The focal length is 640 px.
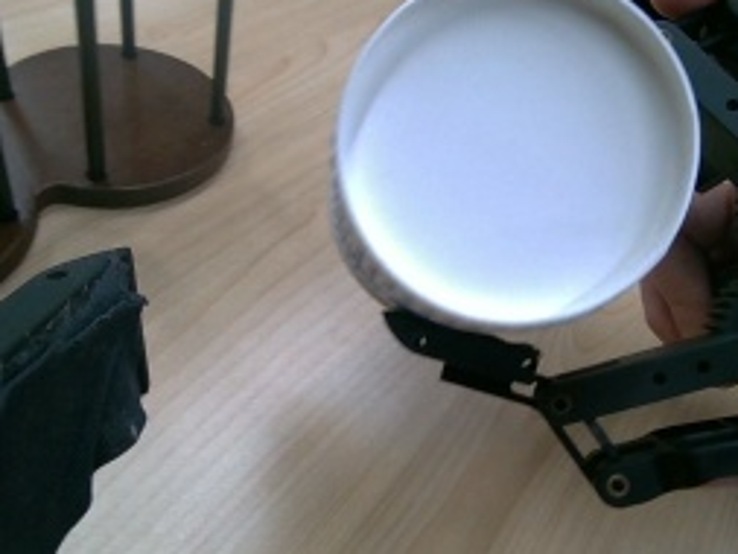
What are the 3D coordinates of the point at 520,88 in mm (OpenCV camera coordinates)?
(26, -32, 106)

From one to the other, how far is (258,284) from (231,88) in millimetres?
135

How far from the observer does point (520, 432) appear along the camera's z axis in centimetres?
23.7

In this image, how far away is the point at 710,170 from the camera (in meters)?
0.158

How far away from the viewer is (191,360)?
228 mm

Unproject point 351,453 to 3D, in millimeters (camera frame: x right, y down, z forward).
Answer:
(-6, 60, 218)

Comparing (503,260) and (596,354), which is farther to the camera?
(596,354)

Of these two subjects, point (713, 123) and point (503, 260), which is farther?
point (713, 123)

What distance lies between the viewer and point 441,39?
0.346 feet

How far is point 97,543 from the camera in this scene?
0.183m

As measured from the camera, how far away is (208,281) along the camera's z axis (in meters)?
0.252

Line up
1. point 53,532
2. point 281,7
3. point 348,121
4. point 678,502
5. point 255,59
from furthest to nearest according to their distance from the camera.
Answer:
point 281,7
point 255,59
point 678,502
point 348,121
point 53,532

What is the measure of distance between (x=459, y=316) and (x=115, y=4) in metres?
0.352

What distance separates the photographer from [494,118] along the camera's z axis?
10.6 cm

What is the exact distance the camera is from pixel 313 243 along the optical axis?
27.8 centimetres

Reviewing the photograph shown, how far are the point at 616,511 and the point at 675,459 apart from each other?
3.69 inches

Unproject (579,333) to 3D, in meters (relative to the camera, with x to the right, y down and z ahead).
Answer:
(0.093, 0.025, 0.278)

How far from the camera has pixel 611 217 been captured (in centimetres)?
10.5

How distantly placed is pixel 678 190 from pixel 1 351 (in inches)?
3.81

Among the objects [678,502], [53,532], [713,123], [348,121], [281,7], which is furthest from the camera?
[281,7]

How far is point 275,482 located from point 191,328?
2.63 inches

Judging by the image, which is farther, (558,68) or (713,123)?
(713,123)

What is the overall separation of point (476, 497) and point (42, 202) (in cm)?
19.9
